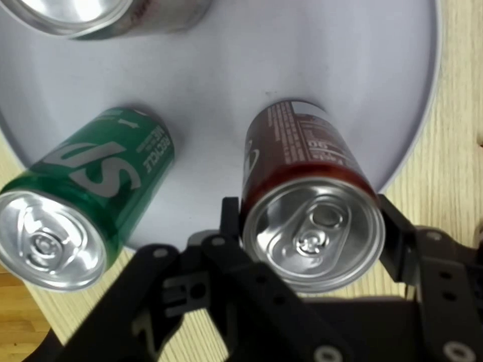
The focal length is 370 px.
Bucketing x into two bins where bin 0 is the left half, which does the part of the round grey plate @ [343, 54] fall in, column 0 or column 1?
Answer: column 1
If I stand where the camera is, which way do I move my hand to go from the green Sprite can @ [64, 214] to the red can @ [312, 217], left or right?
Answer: right
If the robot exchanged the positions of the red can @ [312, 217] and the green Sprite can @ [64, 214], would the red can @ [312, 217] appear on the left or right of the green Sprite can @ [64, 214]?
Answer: left
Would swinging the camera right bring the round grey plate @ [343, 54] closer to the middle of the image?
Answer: yes
